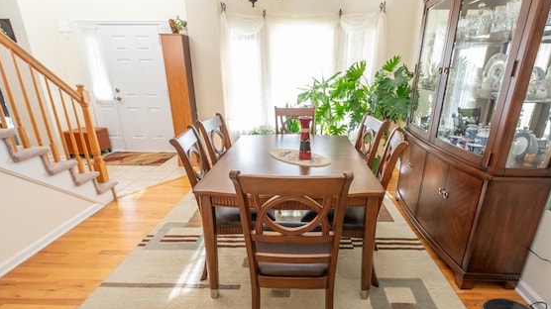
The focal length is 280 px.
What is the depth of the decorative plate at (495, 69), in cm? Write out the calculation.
Edge pixels: (499, 52), (490, 82)
Real size ≈ 18.7 cm
Size in the image = √((499 − 490)² + (82 − 52)²) = 31 px
Distance = focal length × real size / size in the image = 280 × 18.7 / 31 = 168.9 cm
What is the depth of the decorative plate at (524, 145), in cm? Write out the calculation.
Edge pixels: (521, 131), (521, 158)
Real size ≈ 15.5 cm
Size in the image = 158 − 131 = 27 px
Distance = focal length × real size / size in the image = 280 × 15.5 / 27 = 160.7 cm
